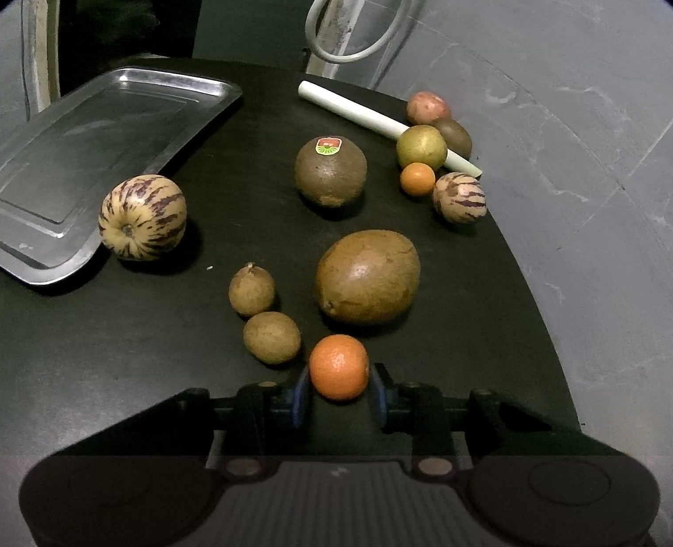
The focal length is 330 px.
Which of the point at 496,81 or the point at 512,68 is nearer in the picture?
the point at 512,68

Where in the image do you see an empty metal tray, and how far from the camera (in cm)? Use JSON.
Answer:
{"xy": [72, 162], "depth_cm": 20.7}

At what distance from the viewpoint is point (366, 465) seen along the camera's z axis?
58 mm

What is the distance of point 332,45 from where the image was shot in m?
0.63

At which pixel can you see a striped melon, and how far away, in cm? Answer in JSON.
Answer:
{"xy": [142, 218], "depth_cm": 14.8}

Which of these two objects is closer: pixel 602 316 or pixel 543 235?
pixel 602 316

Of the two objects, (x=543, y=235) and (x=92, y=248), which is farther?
(x=543, y=235)

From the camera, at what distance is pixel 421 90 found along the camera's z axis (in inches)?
19.94

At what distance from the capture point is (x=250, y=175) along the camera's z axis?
10.17 inches

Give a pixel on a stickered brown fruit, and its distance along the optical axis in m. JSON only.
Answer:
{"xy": [330, 171], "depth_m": 0.231}

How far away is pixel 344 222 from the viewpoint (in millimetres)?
260

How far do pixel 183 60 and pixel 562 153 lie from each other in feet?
1.67

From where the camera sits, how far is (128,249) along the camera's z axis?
15.8cm

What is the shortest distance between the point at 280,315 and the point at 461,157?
324 millimetres

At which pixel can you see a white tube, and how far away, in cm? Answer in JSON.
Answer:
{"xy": [359, 114], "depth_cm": 36.2}

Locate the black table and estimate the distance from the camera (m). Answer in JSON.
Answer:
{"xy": [115, 339], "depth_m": 0.149}

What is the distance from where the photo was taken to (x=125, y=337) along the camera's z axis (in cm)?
15.1

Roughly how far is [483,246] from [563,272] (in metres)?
0.09

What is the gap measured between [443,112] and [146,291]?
0.42 metres

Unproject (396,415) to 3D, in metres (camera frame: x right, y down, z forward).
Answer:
(0.022, 0.052, 0.110)

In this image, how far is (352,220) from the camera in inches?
10.42

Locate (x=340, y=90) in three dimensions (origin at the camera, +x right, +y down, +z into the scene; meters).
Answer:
(0.005, -0.274, 0.437)
